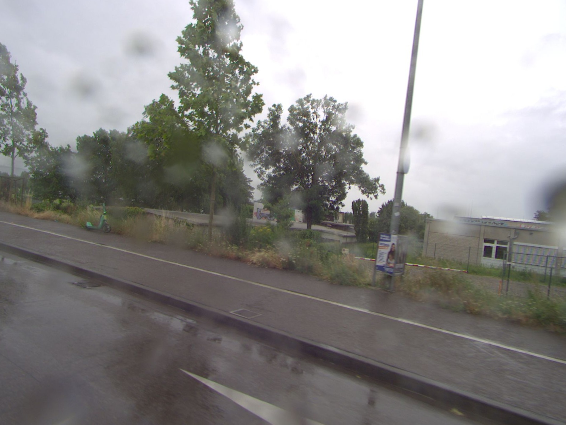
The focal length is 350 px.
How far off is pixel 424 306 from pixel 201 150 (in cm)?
749

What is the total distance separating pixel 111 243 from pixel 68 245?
1295mm

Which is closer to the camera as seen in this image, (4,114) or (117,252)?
(117,252)

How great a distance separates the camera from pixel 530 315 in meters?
6.65

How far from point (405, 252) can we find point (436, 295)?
115cm

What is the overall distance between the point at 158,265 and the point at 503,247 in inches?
1385

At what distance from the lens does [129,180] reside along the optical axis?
1822 inches

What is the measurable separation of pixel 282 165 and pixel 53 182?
37.6 m

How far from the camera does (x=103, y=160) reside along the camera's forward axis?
53916 millimetres

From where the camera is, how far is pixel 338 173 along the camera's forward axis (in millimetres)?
34052

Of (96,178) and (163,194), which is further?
(96,178)

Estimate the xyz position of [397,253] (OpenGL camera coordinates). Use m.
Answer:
(2.48, -0.85, -7.68)

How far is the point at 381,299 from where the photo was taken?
23.6 feet

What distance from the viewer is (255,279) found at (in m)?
7.51

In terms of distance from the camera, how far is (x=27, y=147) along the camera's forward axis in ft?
56.9

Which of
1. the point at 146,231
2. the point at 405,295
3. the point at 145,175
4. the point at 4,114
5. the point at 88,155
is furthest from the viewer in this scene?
the point at 88,155

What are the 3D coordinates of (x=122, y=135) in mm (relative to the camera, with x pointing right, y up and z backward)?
(-21139, 9715, -45151)

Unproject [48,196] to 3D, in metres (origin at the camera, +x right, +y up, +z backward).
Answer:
(-37.82, 2.54, -54.63)

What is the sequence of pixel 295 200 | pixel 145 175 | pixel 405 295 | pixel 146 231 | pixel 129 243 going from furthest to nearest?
1. pixel 145 175
2. pixel 295 200
3. pixel 146 231
4. pixel 129 243
5. pixel 405 295

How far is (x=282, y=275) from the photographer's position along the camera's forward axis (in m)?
8.31

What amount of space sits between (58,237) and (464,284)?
1097 centimetres

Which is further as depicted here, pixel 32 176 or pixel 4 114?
pixel 32 176

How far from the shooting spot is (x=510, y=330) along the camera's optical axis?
591 centimetres
